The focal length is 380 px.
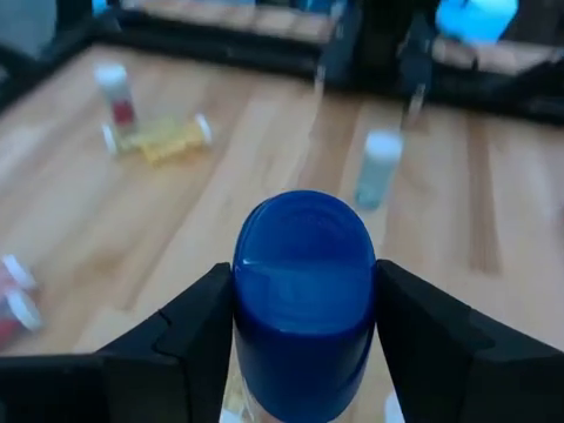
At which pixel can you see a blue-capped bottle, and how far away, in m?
[303, 282], 0.097 m

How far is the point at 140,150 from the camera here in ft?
1.174

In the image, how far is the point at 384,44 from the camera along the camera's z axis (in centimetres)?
40.8

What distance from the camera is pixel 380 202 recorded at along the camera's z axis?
32.2cm

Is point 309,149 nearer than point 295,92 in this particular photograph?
Yes

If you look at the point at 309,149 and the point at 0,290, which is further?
the point at 309,149

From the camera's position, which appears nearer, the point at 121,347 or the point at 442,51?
the point at 121,347

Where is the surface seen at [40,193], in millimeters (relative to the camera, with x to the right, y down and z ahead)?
(-209, -16, 318)

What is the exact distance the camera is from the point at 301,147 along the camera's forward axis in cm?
37.4

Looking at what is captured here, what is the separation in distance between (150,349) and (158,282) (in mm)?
219

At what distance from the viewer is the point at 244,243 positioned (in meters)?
0.103

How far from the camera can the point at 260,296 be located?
94 mm

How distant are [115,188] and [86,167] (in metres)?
0.044

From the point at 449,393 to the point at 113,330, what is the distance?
227mm

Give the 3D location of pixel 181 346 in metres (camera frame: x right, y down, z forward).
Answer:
(-0.016, 0.022, 0.061)

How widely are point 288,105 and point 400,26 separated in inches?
5.40

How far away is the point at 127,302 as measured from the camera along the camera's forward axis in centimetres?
25.5

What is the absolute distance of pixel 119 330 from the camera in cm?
24.1
